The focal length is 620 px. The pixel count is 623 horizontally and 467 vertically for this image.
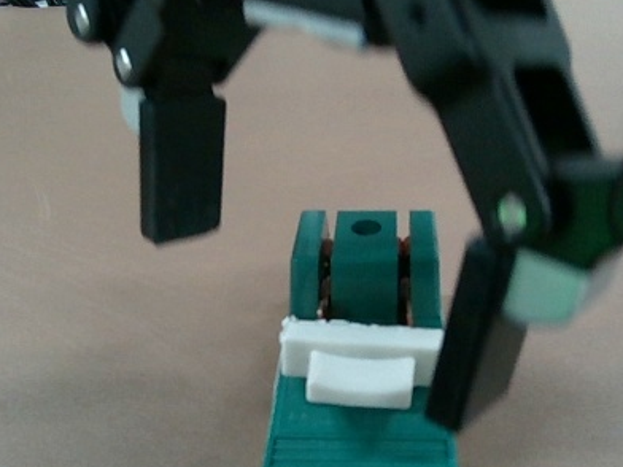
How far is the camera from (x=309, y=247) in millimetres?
173

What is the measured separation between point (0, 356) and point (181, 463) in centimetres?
8.7

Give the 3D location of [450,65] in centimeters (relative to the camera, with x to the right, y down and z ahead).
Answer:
(2.1, -2.5, 9.4)

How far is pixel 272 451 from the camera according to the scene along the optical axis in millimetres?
134

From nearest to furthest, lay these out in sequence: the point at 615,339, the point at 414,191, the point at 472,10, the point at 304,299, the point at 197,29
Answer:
the point at 472,10
the point at 197,29
the point at 304,299
the point at 615,339
the point at 414,191

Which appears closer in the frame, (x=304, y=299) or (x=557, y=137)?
(x=557, y=137)

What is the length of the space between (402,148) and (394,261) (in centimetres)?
18.6

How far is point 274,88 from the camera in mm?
436

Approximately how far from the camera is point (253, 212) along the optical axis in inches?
11.47

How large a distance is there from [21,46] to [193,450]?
1.628ft

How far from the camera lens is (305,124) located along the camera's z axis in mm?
377

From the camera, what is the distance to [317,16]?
11.5 cm

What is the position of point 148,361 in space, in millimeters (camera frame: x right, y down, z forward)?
(-54, 43, 208)

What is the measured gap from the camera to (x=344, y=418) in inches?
5.47

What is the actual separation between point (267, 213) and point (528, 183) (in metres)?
0.203

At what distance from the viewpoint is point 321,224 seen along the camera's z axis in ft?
0.599

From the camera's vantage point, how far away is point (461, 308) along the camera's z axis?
0.109 metres

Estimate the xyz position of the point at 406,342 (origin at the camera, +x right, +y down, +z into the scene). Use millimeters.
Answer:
(21, 25, 136)

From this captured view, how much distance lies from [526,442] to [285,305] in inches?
3.94

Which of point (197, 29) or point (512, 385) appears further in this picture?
point (512, 385)

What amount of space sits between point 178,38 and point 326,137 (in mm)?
217

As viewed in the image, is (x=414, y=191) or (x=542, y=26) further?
(x=414, y=191)

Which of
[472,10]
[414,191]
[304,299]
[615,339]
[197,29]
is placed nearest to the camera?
[472,10]
